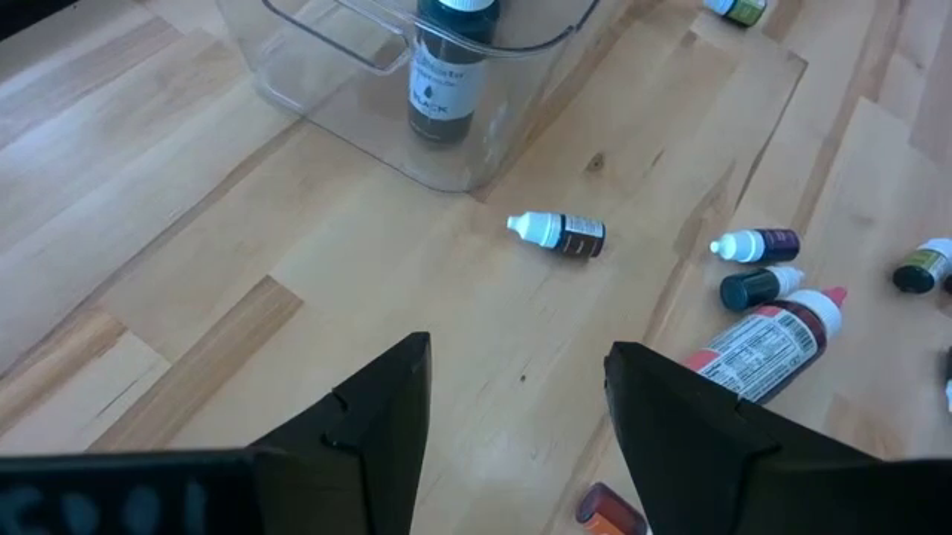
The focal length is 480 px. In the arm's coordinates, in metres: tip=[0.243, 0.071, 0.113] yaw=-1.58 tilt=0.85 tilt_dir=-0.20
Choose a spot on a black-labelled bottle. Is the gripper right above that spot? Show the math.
Black-labelled bottle: pixel (444, 82)
Going straight down, the gripper lands at: (449, 435)
Offset right in the image ≈ -0.017 m
Offset up in the image ≈ 0.132 m
Image right, in the arm's axes = (cos(yaw), sin(yaw)) = (cos(-1.58), sin(-1.58)) = (-0.009, -1.000)
Image up, in the arm's axes = (-sin(yaw), cos(yaw)) = (1.000, -0.009)
Move = offset right × image right + offset up × image up = -0.017 × (-0.009, -1.000) + 0.132 × (1.000, -0.009) = (0.132, 0.016) m
Goal = tip + move = (0.243, 0.071) + (0.132, 0.016) = (0.375, 0.087) m
Length of the move = √(0.132² + 0.016²) = 0.133 m
Lined up (within 0.02 m)? 0.133 ≥ 0.02, so no
